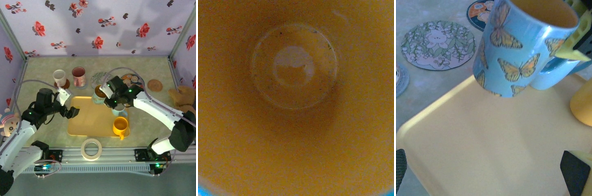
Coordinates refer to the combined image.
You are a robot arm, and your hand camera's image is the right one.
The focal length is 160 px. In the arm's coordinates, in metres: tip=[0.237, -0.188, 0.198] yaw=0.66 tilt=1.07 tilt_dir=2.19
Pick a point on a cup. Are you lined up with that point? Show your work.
Cup: at (521, 53)
Spot straight below the gripper: (474, 178)
Offset right in the picture ≈ 0.039 m
Offset up in the picture ≈ 0.095 m
Picture right, in the arm's axes = (cos(yaw), sin(yaw)) = (cos(0.66), sin(0.66)) = (0.790, 0.613)
Picture up, in the arm's axes = (-sin(yaw), cos(yaw)) = (-0.613, 0.790)
Move = offset right × picture right + offset up × picture up = 0.039 × (0.790, 0.613) + 0.095 × (-0.613, 0.790) = (-0.027, 0.099) m
Goal = tip + move = (0.237, -0.188) + (-0.027, 0.099) = (0.210, -0.089) m
Distance to move = √((-0.027)² + 0.099²) = 0.103 m
Lined up (within 0.02 m)? 0.103 ≥ 0.02, so no
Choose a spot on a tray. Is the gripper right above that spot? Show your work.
Tray: at (473, 143)
Spot straight below the gripper: (474, 178)
Offset right in the picture ≈ -0.003 m
Offset up in the picture ≈ 0.056 m
Picture right, in the arm's axes = (cos(yaw), sin(yaw)) = (cos(0.66), sin(0.66)) = (0.790, 0.613)
Picture up, in the arm's axes = (-sin(yaw), cos(yaw)) = (-0.613, 0.790)
Move = offset right × picture right + offset up × picture up = -0.003 × (0.790, 0.613) + 0.056 × (-0.613, 0.790) = (-0.037, 0.042) m
Goal = tip + move = (0.237, -0.188) + (-0.037, 0.042) = (0.200, -0.146) m
Distance to move = √((-0.037)² + 0.042²) = 0.056 m
Lined up (within 0.02 m)? 0.056 ≥ 0.02, so no
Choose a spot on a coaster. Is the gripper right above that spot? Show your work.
Coaster: at (438, 45)
Spot straight below the gripper: (474, 178)
Offset right in the picture ≈ -0.099 m
Offset up in the picture ≈ 0.291 m
Picture right, in the arm's axes = (cos(yaw), sin(yaw)) = (cos(0.66), sin(0.66)) = (0.790, 0.613)
Picture up, in the arm's axes = (-sin(yaw), cos(yaw)) = (-0.613, 0.790)
Move = offset right × picture right + offset up × picture up = -0.099 × (0.790, 0.613) + 0.291 × (-0.613, 0.790) = (-0.257, 0.169) m
Goal = tip + move = (0.237, -0.188) + (-0.257, 0.169) = (-0.020, -0.019) m
Distance to move = √((-0.257)² + 0.169²) = 0.308 m
Lined up (within 0.02 m)? 0.308 ≥ 0.02, so no
